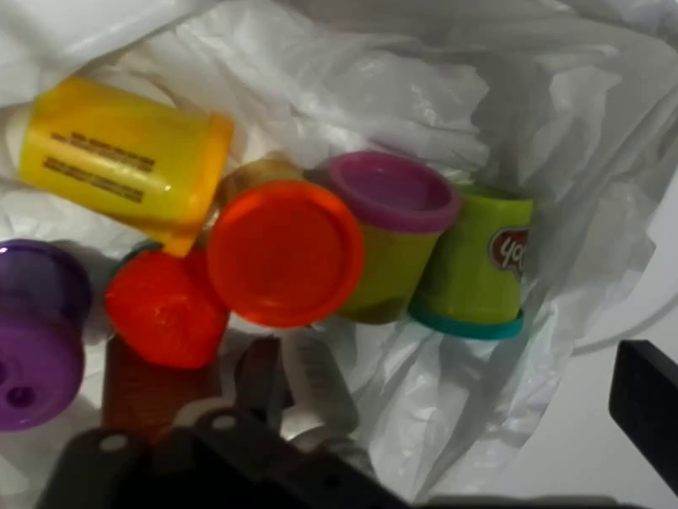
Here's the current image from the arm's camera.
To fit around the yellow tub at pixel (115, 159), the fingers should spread 3.8cm.
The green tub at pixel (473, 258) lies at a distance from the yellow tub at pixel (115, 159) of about 13.1cm.
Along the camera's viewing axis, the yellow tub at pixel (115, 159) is 18.1cm out.
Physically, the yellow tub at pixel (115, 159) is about 5.6cm in length.
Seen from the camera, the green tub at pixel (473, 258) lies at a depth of 23.4cm.
